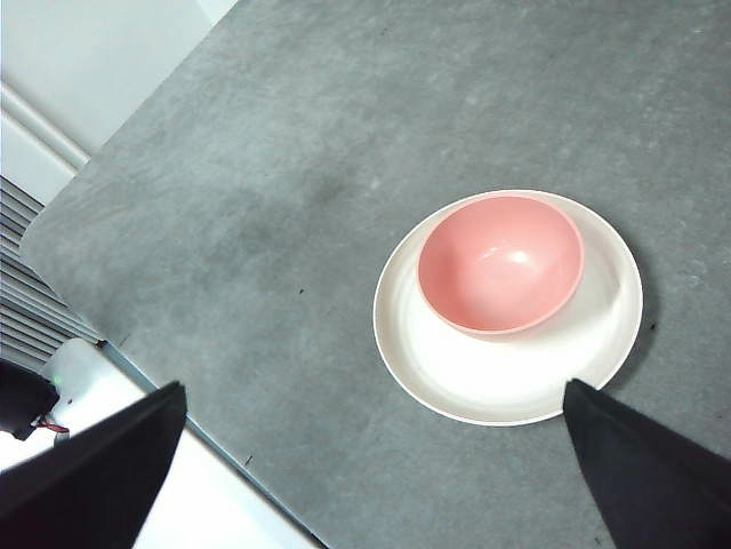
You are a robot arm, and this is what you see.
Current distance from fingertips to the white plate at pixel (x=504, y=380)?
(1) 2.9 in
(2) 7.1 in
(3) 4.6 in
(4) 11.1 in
4
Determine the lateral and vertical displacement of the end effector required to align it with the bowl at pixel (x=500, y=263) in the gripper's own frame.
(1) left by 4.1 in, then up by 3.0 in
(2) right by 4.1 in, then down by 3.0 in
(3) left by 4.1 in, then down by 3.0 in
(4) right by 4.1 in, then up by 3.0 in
2
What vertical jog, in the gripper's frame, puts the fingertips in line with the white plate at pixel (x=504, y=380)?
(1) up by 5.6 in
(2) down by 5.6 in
2
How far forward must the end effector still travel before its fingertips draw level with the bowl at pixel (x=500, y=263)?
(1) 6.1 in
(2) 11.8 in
2
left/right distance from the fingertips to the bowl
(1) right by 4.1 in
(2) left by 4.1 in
1
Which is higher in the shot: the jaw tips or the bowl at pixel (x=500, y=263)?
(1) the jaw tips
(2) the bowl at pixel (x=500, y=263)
2
